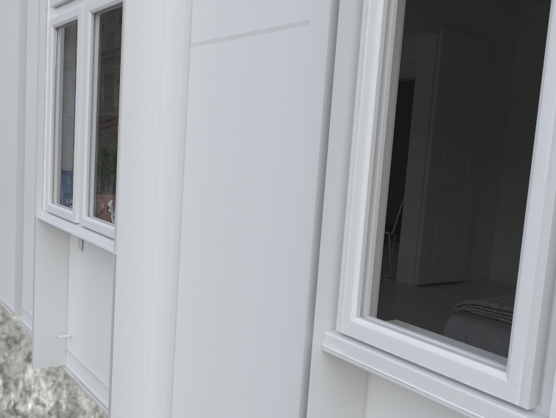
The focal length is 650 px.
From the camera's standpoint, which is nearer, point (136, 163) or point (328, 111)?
point (328, 111)

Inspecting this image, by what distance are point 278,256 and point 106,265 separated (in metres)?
1.33

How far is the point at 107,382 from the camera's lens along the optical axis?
290 centimetres

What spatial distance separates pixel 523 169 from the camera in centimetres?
658

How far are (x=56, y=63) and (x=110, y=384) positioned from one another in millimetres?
1583

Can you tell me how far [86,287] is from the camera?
312cm

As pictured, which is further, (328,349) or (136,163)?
(136,163)

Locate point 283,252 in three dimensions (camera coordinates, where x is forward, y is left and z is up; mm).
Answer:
(1807, -16, -121)

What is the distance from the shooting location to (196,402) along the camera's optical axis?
87.3 inches

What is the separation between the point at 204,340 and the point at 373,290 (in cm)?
85

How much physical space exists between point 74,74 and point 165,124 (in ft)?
2.64

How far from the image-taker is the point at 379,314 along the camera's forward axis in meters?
5.02

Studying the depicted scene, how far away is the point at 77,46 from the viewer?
2789 mm

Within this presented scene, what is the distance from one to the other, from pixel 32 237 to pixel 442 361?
3251 mm

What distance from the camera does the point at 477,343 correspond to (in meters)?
2.83

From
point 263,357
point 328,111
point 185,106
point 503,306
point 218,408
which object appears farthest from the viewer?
point 503,306

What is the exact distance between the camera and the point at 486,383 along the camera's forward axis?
1.11 meters

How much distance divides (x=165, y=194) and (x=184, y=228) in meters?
0.15

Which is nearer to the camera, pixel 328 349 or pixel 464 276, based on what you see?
pixel 328 349

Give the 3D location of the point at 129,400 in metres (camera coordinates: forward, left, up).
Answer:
(2.44, 0.56, -0.73)

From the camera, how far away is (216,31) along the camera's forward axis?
211 centimetres

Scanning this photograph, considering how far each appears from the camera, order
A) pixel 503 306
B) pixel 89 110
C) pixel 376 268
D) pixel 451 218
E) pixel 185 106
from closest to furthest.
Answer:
pixel 376 268
pixel 185 106
pixel 89 110
pixel 503 306
pixel 451 218

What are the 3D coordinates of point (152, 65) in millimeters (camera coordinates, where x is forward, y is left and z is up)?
(2347, 453, 513)
